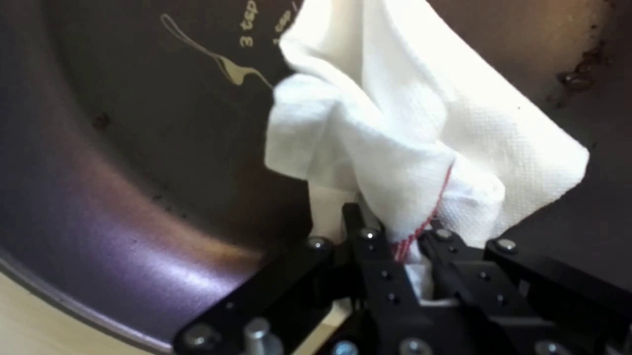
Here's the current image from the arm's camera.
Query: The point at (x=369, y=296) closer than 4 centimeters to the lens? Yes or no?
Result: No
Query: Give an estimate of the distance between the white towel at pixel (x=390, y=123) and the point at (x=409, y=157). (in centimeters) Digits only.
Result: 1.6
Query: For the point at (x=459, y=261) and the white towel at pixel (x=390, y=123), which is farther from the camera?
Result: white towel at pixel (x=390, y=123)
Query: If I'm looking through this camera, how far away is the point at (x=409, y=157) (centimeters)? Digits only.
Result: 12.9
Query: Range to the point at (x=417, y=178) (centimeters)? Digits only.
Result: 13.0
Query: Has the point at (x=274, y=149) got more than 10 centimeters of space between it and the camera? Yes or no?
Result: Yes
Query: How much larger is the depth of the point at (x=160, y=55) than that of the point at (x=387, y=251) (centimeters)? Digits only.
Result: 4.1
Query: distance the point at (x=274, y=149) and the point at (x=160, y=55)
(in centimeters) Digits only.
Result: 6.7
